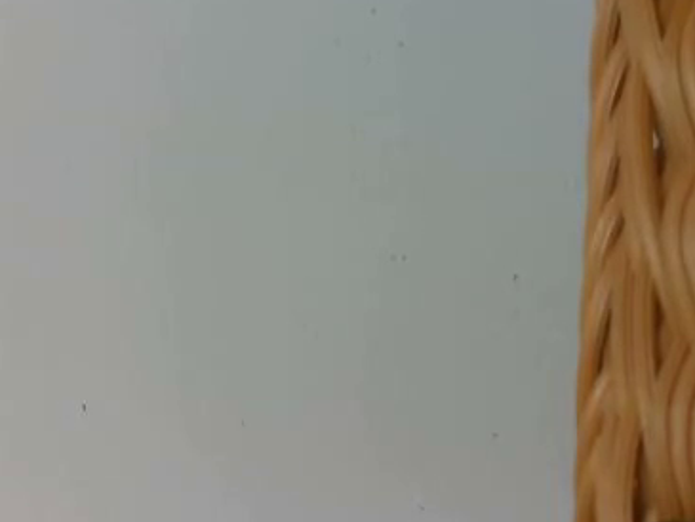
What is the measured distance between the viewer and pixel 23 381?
0.25m

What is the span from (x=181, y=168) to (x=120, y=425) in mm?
61

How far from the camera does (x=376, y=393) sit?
0.921 feet

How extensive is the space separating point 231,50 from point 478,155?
0.07 metres

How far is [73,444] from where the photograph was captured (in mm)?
253

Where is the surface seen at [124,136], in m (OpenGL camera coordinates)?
(-0.051, 0.029, -0.268)

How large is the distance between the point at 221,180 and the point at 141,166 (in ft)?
0.06

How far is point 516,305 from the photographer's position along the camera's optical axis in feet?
0.98

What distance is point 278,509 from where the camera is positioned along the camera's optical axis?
268 mm

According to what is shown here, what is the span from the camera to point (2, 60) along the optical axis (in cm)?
26.0

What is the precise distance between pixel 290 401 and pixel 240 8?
0.313 ft

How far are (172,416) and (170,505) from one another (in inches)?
0.77

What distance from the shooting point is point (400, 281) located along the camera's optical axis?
0.29 meters

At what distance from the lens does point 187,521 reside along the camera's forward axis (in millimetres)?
260

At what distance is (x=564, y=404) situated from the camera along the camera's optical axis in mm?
299

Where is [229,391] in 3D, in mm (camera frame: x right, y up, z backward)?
(-27, -30, -267)

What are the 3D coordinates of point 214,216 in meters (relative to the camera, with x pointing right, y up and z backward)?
(-0.031, 0.010, -0.273)

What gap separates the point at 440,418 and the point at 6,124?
123mm
